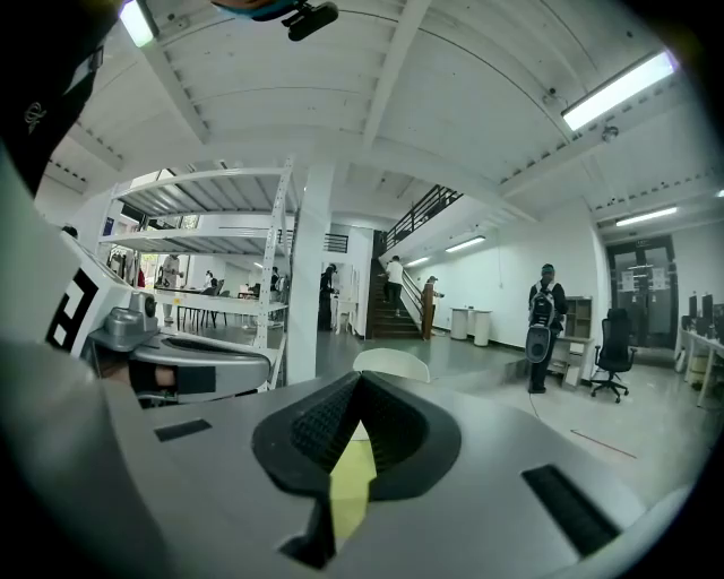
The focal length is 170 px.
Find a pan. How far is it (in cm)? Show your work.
Pixel: (391, 363)
Opposite edges: (356, 356), (428, 368)
Apparent size = sqrt((428 - 356)^2 + (368 - 356)^2) = 73 px
True size: about 30.9 cm
Depth = focal length * true size / apparent size = 170 * 30.9 / 73 = 72.0 cm
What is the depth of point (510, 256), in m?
2.684
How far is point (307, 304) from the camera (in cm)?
137.7
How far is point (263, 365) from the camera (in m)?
0.112
